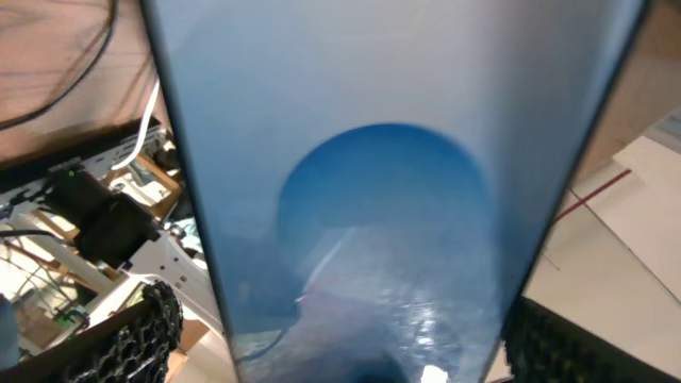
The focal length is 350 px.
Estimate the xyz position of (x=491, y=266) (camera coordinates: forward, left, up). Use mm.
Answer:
(80, -34, -17)

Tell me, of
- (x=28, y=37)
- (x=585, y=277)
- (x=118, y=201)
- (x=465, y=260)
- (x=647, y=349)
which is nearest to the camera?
(x=465, y=260)

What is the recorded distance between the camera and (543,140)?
0.067 metres

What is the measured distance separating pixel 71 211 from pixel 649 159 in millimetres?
3339

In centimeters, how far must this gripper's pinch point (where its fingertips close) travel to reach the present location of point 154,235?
43.6

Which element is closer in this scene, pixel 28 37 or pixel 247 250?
pixel 247 250

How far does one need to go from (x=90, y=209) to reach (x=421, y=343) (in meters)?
0.498

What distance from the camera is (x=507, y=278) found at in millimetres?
83

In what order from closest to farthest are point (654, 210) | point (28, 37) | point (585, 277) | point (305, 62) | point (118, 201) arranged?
1. point (305, 62)
2. point (28, 37)
3. point (118, 201)
4. point (654, 210)
5. point (585, 277)

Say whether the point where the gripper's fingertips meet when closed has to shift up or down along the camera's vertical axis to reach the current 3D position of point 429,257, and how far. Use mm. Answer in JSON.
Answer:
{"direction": "up", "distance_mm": 18}

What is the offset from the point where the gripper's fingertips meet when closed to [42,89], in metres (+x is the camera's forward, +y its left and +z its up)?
(0.258, 0.310, 0.139)

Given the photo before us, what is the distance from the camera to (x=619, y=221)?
2.567m

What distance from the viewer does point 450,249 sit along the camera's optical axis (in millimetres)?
80

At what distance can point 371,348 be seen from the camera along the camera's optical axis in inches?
3.67

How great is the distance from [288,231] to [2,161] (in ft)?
1.576

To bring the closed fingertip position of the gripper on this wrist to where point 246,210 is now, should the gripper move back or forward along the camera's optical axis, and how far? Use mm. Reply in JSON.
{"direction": "back", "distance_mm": 24}

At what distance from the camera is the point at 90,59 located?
378mm

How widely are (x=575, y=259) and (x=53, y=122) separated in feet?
10.785

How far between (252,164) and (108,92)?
49.5cm

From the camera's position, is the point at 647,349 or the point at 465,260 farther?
the point at 647,349

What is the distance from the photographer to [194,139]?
0.064 m

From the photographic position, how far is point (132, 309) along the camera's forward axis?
0.264 ft

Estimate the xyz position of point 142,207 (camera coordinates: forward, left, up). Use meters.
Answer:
(0.467, 0.273, -0.021)

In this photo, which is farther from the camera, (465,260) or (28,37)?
(28,37)

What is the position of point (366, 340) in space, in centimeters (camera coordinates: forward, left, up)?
(9.2, -0.6, -4.0)

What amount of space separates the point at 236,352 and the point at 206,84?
0.221 ft

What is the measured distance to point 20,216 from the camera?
432mm
